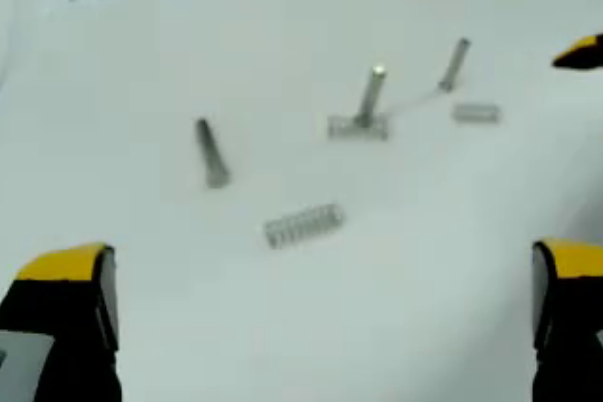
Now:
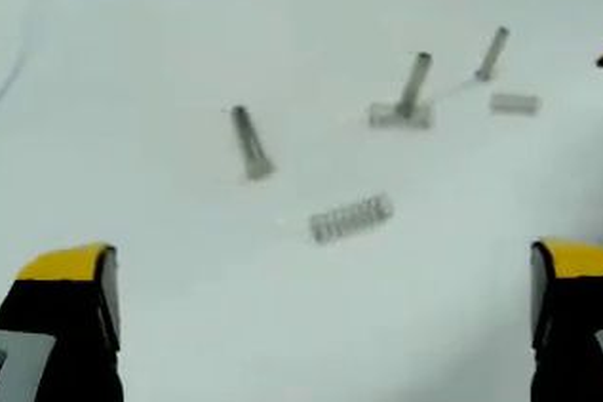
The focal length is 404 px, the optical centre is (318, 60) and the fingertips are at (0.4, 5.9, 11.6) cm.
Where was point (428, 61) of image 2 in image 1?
[383, 74]
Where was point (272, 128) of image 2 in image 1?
[233, 139]
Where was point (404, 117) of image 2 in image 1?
[362, 127]
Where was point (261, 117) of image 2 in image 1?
[222, 128]
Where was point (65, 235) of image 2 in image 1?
[58, 237]
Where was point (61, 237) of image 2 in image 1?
[57, 238]
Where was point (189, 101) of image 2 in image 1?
[157, 113]
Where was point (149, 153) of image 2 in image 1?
[120, 162]
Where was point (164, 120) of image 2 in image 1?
[134, 131]
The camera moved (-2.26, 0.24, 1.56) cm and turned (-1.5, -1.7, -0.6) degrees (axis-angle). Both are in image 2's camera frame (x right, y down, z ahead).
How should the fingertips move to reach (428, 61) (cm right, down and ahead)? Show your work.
Match in image 1: (383, 74)
Lens distortion: too large to triangulate
Depth by eye ≈ 29.6 cm
Right of the camera ≈ 8.3 cm
Down from the camera ≈ 0.1 cm
Offset = (right, down, depth) − fingertips = (8.3, 0.1, 29.6) − (0.4, 5.9, 11.6) = (7.9, -5.8, 18.0) cm
Between the fingers? no
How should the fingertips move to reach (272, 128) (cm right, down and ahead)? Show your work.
Match in image 1: (233, 139)
Lens distortion: too large to triangulate
Depth by eye ≈ 29.3 cm
Right of the camera = (x − centre x) × depth / focal length = (272 − 318) × 29.3 / 404 = -3.3 cm
Down from the camera = (y − centre y) × depth / focal length = (128 − 60) × 29.3 / 404 = 4.9 cm
Offset = (right, down, depth) − fingertips = (-3.3, 4.9, 29.3) − (0.4, 5.9, 11.6) = (-3.7, -1.0, 17.7) cm
Between the fingers? no
